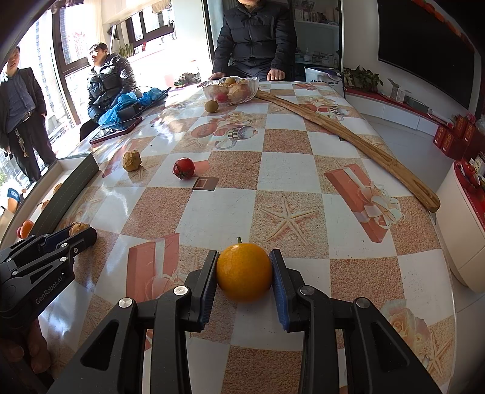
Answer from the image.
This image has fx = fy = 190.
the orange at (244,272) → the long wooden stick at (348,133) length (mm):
235
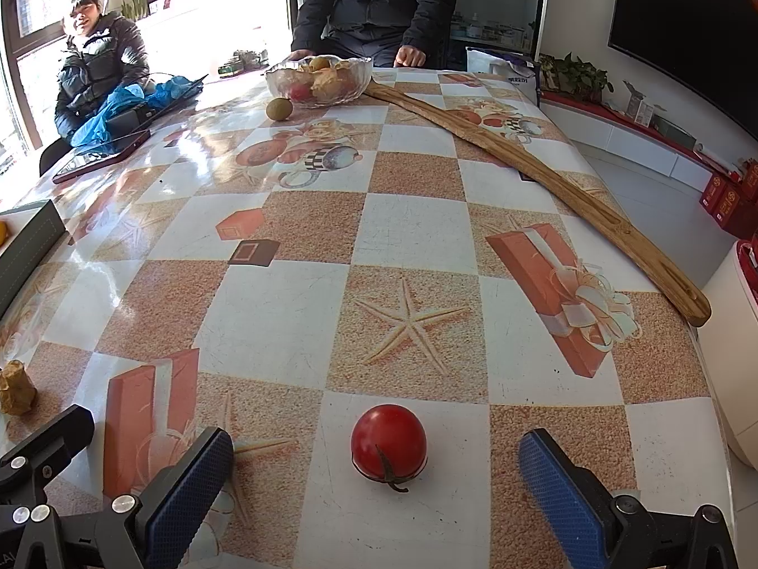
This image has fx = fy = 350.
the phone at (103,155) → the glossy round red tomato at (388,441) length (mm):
484
